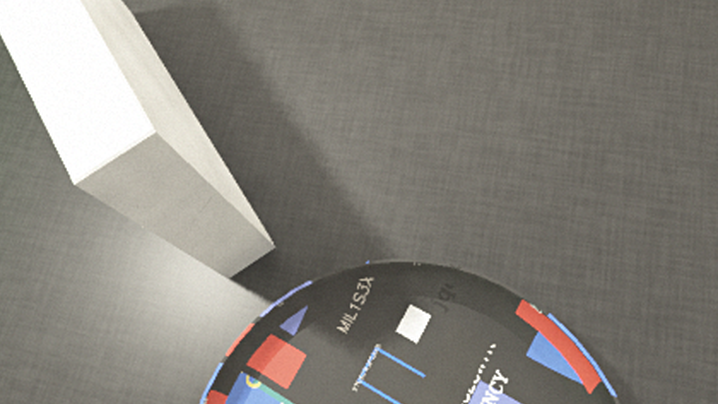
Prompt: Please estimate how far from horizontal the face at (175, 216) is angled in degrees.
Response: 90

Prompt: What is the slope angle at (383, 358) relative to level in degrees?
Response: 0

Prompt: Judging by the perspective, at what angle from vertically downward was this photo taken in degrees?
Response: 20

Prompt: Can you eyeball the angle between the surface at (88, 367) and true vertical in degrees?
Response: 90

